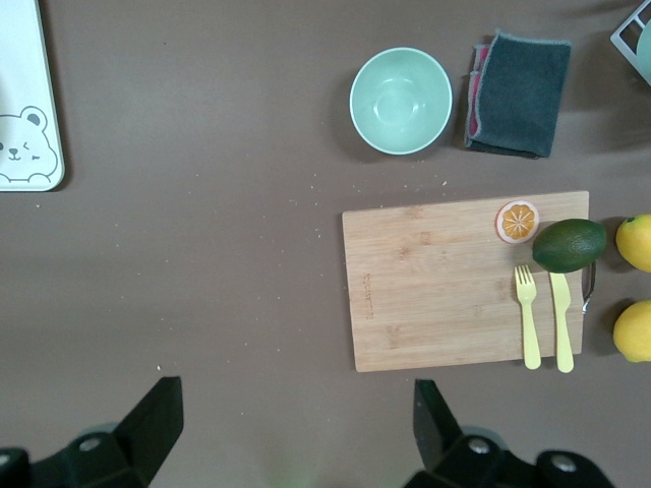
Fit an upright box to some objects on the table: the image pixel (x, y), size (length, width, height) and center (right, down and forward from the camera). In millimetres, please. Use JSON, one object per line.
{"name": "folded cloth", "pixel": [517, 82], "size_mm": [140, 114, 37], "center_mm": [236, -184, 486]}
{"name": "mint green bowl", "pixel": [401, 101], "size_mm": [117, 116, 51], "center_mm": [90, -173, 486]}

